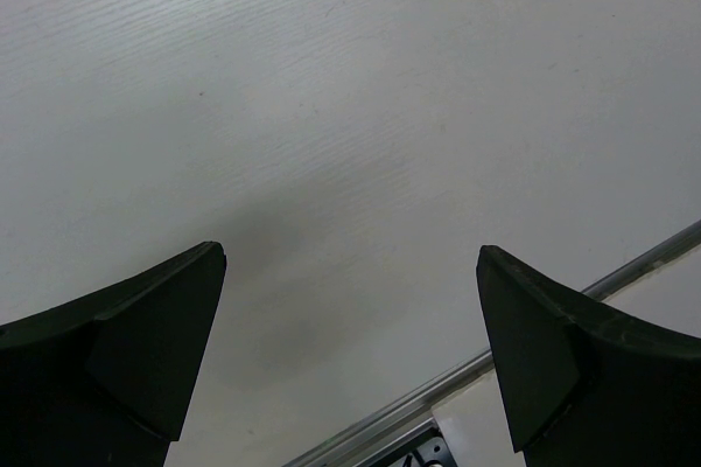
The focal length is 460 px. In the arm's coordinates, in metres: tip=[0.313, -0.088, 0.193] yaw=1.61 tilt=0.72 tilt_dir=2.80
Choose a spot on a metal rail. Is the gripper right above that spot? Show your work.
Metal rail: at (328, 458)
Spot straight below the gripper: (278, 172)
Gap right in the picture ≈ 0.031 m
Gap up in the picture ≈ -0.251 m
Picture right, in the arm's axes = (cos(yaw), sin(yaw)) = (cos(1.61), sin(1.61)) = (-0.039, 0.999)
Picture up, in the arm's axes = (-sin(yaw), cos(yaw)) = (-0.999, -0.039)
Move = gap right * picture right + gap up * picture up = 0.031 * (-0.039, 0.999) + (-0.251) * (-0.999, -0.039) = (0.250, 0.041) m
Target = tip + move = (0.313, -0.088) + (0.250, 0.041) = (0.563, -0.047) m
Distance to move = sqrt(0.250^2 + 0.041^2) = 0.253 m
Lined up (within 0.02 m)? 0.253 >= 0.02, so no
